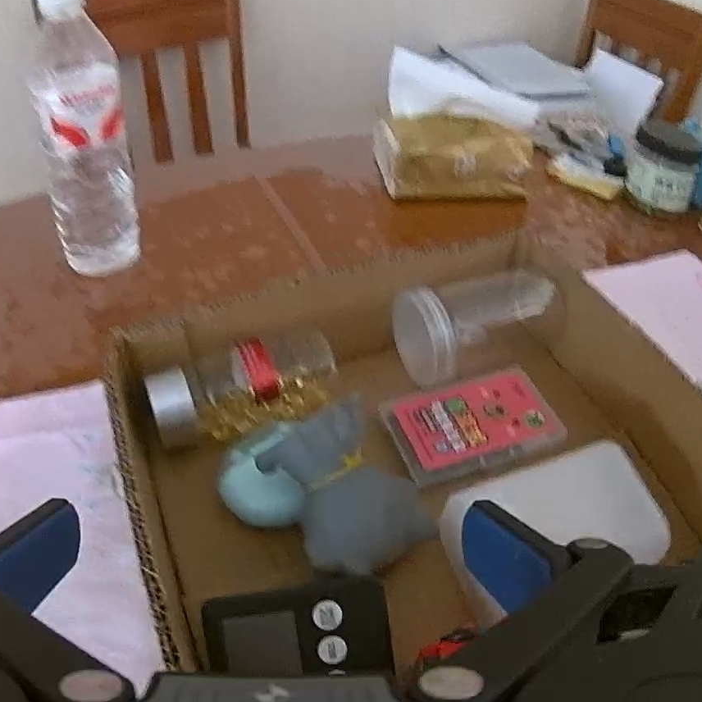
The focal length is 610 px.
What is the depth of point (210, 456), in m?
0.30
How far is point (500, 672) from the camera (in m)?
0.06
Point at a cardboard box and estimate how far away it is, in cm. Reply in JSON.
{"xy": [608, 382], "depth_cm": 29.5}
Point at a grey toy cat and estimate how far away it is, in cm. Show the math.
Location: (362, 515)
Edge pixels: (304, 421), (386, 565)
Size in pixels = √((386 − 304)² + (565 − 421)²) = 166 px
Real size ≈ 6.6 cm
Depth = focal length × real size / size in pixels = 610 × 6.6 / 166 = 24.3 cm
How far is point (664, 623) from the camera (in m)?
0.06
